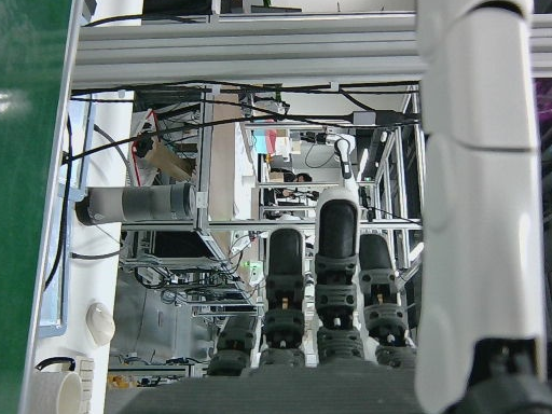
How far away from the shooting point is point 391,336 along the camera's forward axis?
215mm

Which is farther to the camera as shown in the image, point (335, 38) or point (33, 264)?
point (335, 38)

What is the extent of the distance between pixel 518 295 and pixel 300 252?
11.2 centimetres

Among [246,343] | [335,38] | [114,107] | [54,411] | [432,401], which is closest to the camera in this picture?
[432,401]

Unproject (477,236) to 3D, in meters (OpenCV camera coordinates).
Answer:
(0.063, 0.009, 0.156)

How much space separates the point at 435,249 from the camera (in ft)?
0.546

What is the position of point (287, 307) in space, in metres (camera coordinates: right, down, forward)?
(0.005, 0.046, 0.225)

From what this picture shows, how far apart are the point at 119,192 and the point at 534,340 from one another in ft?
2.833

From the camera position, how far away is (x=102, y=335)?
0.927 m

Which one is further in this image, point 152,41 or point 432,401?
point 152,41

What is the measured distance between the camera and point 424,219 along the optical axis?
0.572 feet

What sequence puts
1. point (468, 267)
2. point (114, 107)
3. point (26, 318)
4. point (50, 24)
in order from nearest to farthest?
point (468, 267)
point (26, 318)
point (50, 24)
point (114, 107)

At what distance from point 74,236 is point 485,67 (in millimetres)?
813

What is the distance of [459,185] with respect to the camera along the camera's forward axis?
16.2cm

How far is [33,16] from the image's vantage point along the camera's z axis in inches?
12.40

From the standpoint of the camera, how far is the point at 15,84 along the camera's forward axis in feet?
0.954

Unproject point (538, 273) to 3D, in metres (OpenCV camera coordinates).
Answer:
(0.083, 0.021, 0.156)

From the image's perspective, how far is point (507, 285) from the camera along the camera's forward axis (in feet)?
0.489

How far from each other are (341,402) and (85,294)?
881 mm

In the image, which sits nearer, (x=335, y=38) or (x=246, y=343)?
(x=246, y=343)

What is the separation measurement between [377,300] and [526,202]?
9.5cm

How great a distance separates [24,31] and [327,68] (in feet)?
1.019

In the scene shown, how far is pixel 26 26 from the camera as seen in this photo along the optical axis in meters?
0.306
